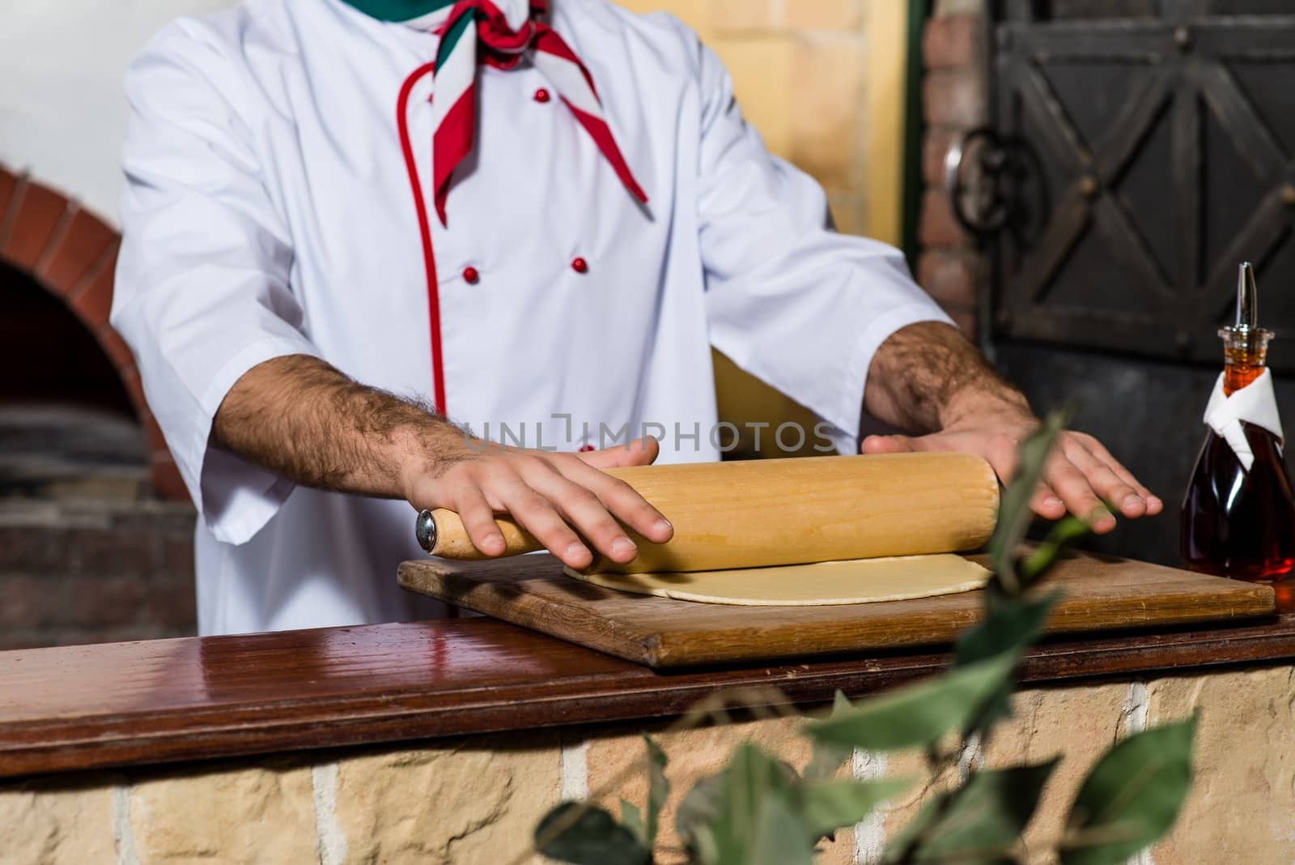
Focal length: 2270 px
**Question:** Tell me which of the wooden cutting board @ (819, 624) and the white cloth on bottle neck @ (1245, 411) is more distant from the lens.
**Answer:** the white cloth on bottle neck

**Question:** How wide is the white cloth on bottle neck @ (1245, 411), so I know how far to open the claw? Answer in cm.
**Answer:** 5.3 centimeters

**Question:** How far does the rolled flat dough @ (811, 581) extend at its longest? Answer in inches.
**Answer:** 9.6 inches

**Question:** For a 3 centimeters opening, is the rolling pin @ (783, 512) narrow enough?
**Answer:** nope

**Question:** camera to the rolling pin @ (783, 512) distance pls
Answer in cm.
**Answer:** 137.8 centimeters

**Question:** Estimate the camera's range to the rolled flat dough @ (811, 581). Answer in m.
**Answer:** 1.347 meters

